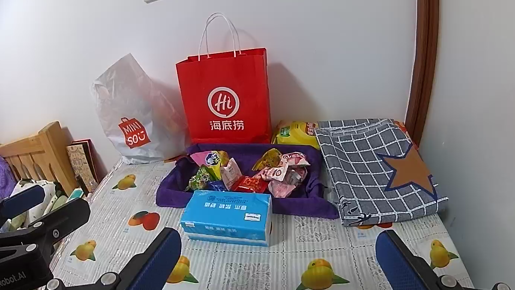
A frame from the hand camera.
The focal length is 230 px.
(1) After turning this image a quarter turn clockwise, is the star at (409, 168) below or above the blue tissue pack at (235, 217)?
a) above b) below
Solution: b)
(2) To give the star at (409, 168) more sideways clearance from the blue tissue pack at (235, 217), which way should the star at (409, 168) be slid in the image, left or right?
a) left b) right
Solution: b)
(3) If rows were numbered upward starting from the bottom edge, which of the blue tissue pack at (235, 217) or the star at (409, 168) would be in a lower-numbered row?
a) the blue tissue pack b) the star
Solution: a)
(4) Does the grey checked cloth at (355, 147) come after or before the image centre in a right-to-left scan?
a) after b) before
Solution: b)
